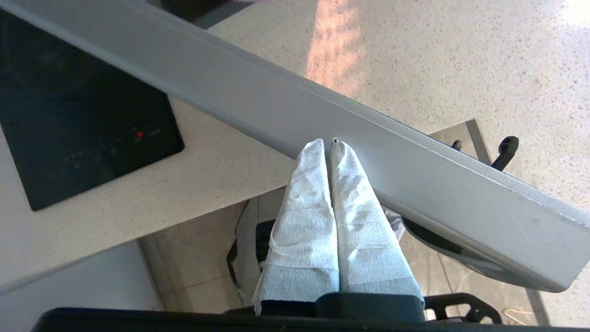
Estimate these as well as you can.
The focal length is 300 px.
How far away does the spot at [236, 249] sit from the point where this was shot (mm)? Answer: 1082 millimetres
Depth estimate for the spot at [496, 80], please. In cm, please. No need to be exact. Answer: 37 centimetres
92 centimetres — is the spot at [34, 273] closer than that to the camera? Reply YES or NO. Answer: YES
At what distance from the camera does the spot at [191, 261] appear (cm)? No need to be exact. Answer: 134 centimetres
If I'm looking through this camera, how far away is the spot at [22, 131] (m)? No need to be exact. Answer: 0.50 metres
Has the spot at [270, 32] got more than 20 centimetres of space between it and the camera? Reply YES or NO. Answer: YES
